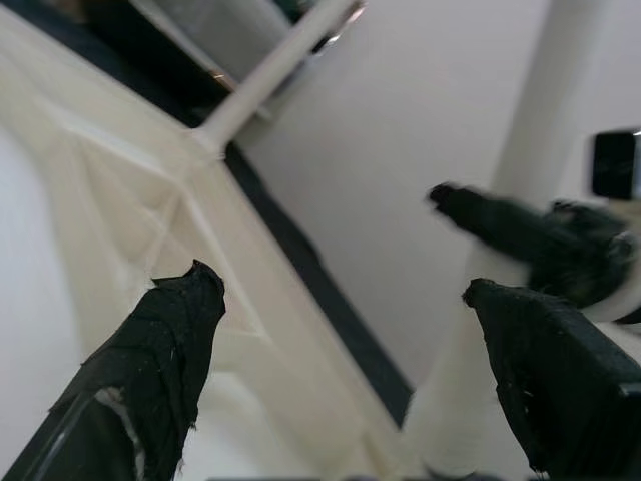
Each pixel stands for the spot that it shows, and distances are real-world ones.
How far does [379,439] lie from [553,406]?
25.7 centimetres

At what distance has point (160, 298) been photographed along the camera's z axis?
0.080m

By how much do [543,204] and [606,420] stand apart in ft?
0.600

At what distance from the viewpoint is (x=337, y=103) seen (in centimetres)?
82.6

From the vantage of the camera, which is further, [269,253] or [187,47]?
[187,47]

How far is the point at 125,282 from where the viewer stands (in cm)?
24.0

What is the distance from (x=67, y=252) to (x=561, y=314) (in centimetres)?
24.2

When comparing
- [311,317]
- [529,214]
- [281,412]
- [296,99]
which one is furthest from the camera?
[296,99]

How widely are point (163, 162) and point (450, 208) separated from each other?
1.064 ft

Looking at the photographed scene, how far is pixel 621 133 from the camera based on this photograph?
0.230m

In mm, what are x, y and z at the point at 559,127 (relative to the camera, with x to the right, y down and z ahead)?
(122, -59, 208)

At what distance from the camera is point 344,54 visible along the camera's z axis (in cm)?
83.0

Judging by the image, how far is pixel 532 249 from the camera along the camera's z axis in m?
0.209

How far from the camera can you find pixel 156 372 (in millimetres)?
65

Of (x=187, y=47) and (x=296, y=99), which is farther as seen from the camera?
(x=296, y=99)

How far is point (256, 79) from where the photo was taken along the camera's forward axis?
0.512 metres

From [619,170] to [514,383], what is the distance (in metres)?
0.215

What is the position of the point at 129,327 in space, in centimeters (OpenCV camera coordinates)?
(-3.3, 1.5, 7.0)

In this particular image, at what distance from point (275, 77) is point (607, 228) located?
42.0cm

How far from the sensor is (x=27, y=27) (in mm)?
341

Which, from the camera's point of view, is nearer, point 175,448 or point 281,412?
point 175,448

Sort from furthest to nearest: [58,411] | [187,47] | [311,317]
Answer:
[187,47] → [311,317] → [58,411]

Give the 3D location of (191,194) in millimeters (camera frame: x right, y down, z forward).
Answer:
(-139, -50, 433)
